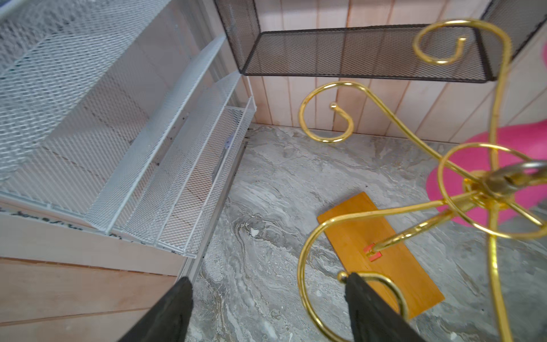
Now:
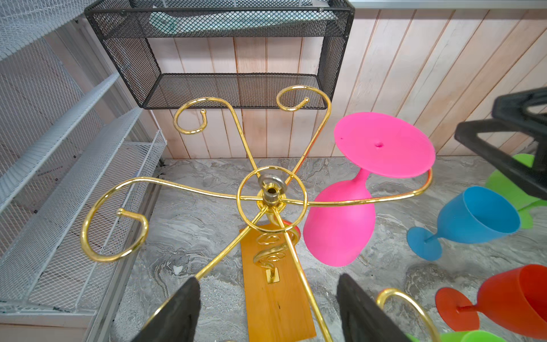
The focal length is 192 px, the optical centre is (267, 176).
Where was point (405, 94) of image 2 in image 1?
out of view
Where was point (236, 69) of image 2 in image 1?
[346, 22]
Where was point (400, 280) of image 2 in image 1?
[530, 332]
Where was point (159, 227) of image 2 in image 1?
[241, 189]
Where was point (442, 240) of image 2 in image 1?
out of view
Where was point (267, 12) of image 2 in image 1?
out of view
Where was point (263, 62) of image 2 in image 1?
[387, 10]
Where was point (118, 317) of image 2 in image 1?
[207, 257]
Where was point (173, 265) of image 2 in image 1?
[251, 227]
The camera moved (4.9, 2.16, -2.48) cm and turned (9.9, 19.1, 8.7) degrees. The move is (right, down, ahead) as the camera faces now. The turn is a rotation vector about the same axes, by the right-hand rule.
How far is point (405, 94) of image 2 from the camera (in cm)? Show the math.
In image 1: out of view, so can't triangulate
Estimated depth ≈ 48.7 cm
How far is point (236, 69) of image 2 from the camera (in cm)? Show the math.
In image 1: (346, 22)
Lens distortion: small, but non-square pixels can throw off triangulation
Estimated depth ≈ 43.4 cm
